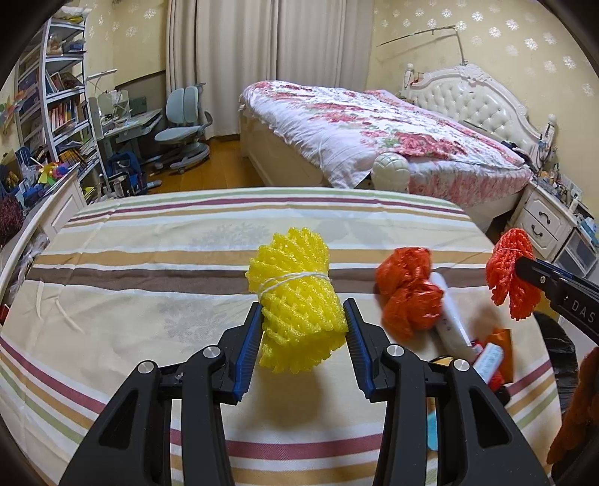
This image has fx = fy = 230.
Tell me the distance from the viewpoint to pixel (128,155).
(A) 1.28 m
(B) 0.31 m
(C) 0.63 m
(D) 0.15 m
A
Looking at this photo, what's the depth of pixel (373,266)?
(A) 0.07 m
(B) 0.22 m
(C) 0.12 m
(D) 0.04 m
B
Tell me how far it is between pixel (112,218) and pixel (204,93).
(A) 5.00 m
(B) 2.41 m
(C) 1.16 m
B
